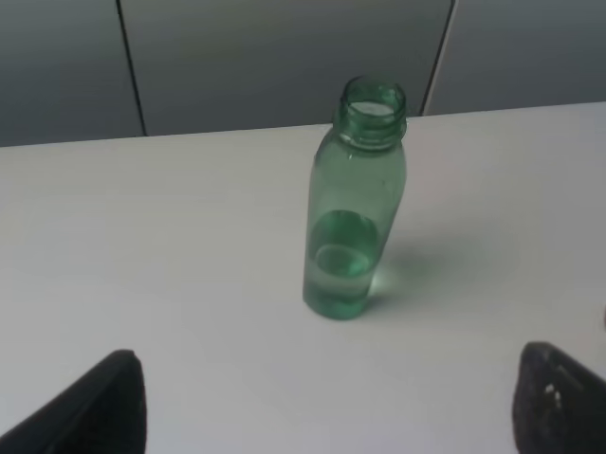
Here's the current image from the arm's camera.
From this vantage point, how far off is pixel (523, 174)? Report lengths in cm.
60.1cm

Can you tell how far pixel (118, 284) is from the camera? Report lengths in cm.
47.6cm

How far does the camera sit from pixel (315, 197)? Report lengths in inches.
14.9in

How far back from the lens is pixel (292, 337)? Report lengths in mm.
454mm

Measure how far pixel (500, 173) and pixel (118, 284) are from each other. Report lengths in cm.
39.0cm

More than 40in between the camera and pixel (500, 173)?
no

